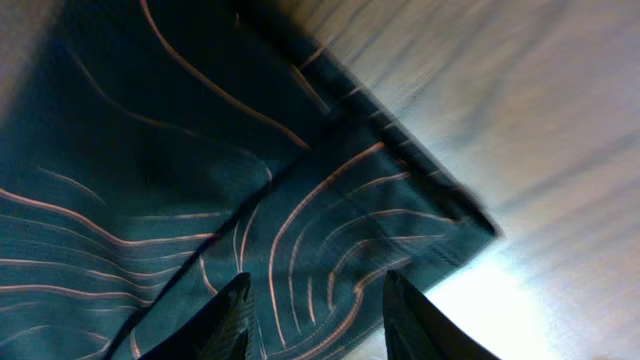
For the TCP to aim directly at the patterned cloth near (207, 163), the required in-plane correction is 1.4 inches to the left and 1.3 inches up.
